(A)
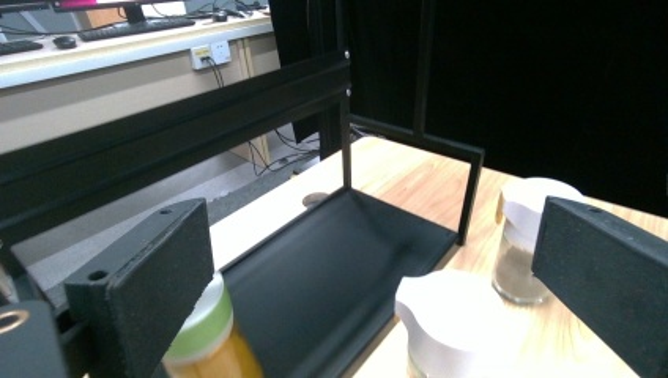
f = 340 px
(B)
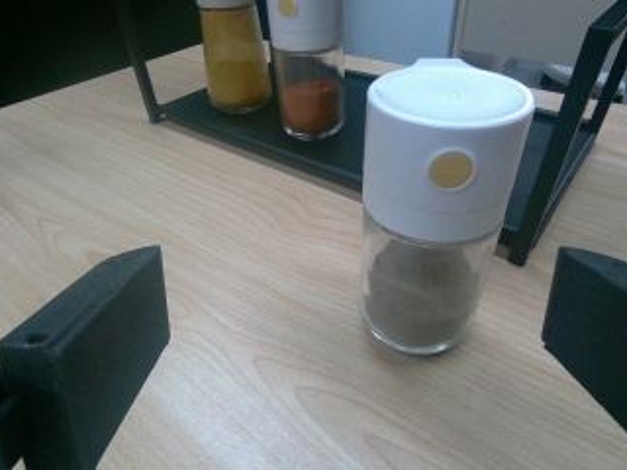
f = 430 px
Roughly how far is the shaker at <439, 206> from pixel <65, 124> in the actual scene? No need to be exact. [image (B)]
Roughly 0.49 meters.
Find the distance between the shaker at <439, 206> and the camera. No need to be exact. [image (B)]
Roughly 0.16 meters.
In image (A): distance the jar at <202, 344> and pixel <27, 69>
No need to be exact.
Roughly 1.32 meters.
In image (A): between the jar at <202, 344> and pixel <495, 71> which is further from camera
Pixel <495, 71>.
